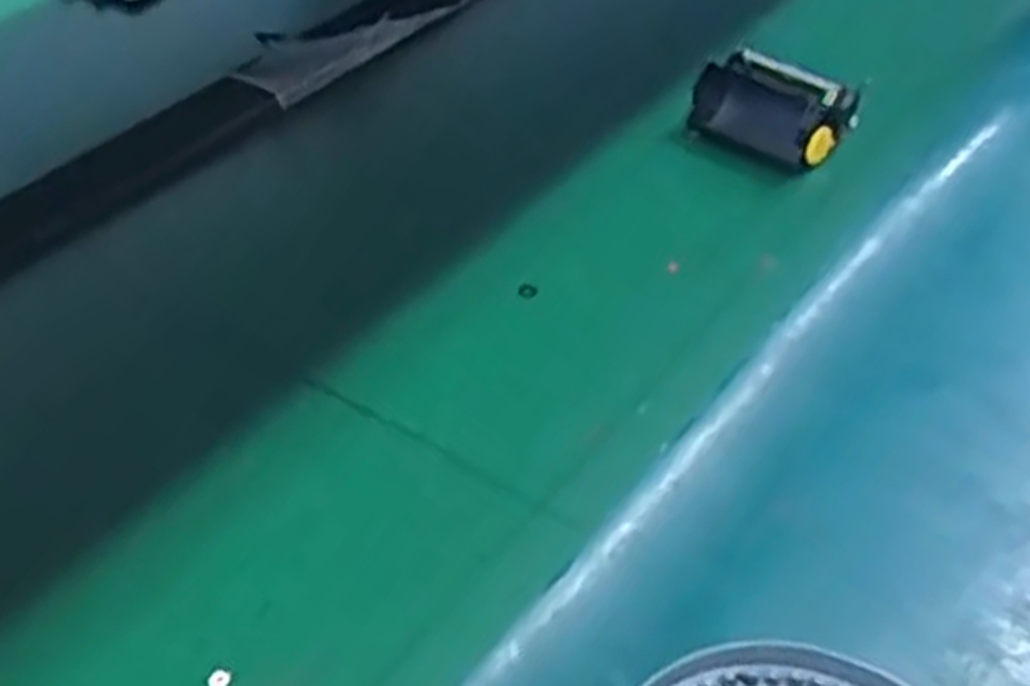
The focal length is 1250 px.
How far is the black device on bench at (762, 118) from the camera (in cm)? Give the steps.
Opposite edges: (697, 80), (843, 138)
Actual span ≈ 8.0 cm
Apparent span = sqrt((843 - 697)^2 + (138 - 80)^2) = 157 px
Distance = focal length * actual span / apparent span = 1250 * 8.0 / 157 = 63.7 cm
